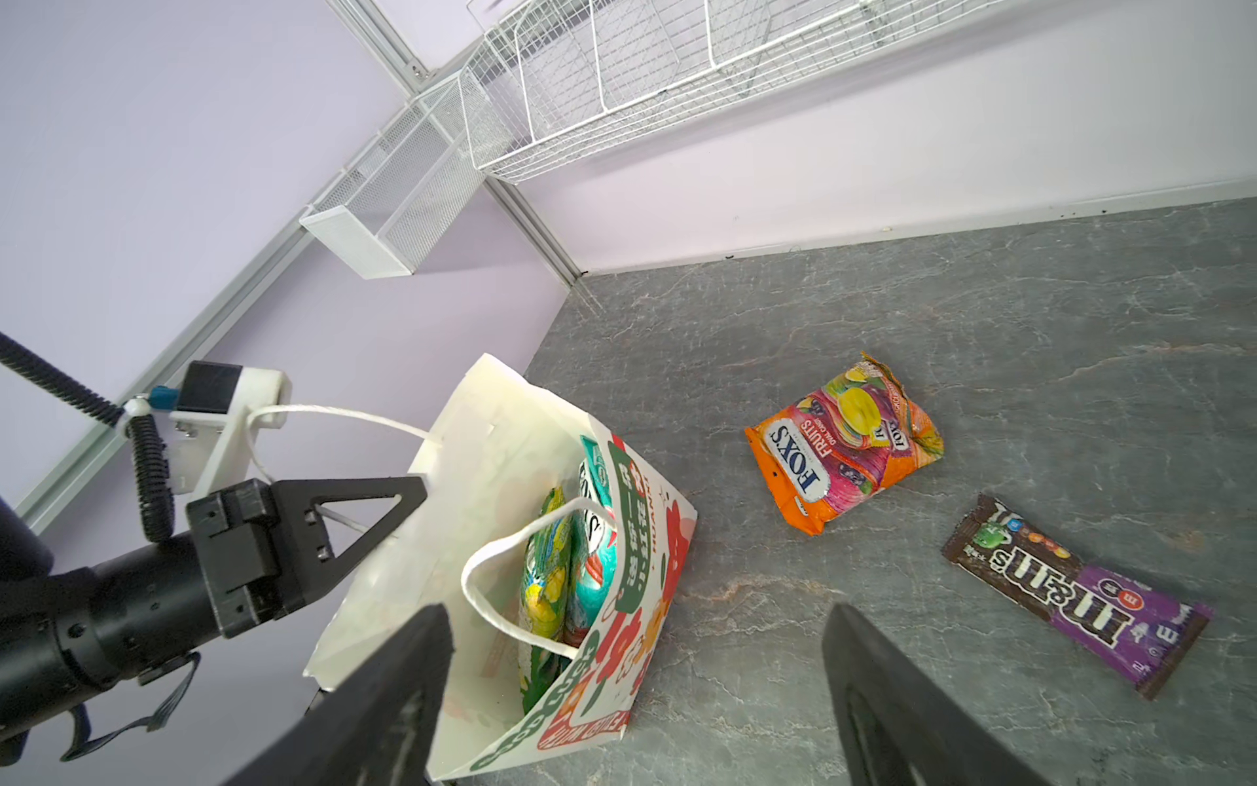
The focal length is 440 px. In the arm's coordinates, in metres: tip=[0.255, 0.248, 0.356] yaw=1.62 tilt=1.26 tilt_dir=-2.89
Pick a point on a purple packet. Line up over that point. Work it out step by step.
Purple packet: pixel (1110, 612)
Spot straight below the gripper: (880, 750)
Error right in the picture ≈ 0.160 m
Error up in the picture ≈ 0.056 m
Picture right, in the arm's axes = (cos(yaw), sin(yaw)) = (cos(1.62), sin(1.62)) = (-0.049, 0.999)
Picture up, in the arm's axes = (-sin(yaw), cos(yaw)) = (-0.999, -0.049)
Move = error right * picture right + error up * picture up = 0.160 * (-0.049, 0.999) + 0.056 * (-0.999, -0.049) = (-0.064, 0.157) m
New position = tip + move = (0.255, 0.248) + (-0.064, 0.157) = (0.191, 0.405) m
Length of the move = sqrt((-0.064)^2 + 0.157^2) = 0.170 m
Lined up to begin with (within 0.02 m)? 0.170 >= 0.02, so no
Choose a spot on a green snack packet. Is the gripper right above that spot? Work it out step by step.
Green snack packet: pixel (543, 587)
Spot straight below the gripper: (880, 750)
Error right in the picture ≈ -0.178 m
Error up in the picture ≈ 0.086 m
Picture right, in the arm's axes = (cos(yaw), sin(yaw)) = (cos(1.62), sin(1.62)) = (-0.049, 0.999)
Picture up, in the arm's axes = (-sin(yaw), cos(yaw)) = (-0.999, -0.049)
Move = error right * picture right + error up * picture up = -0.178 * (-0.049, 0.999) + 0.086 * (-0.999, -0.049) = (-0.077, -0.182) m
New position = tip + move = (0.255, 0.248) + (-0.077, -0.182) = (0.178, 0.066) m
Length of the move = sqrt((-0.077)^2 + (-0.182)^2) = 0.198 m
Lined up (within 0.02 m)? 0.198 >= 0.02, so no
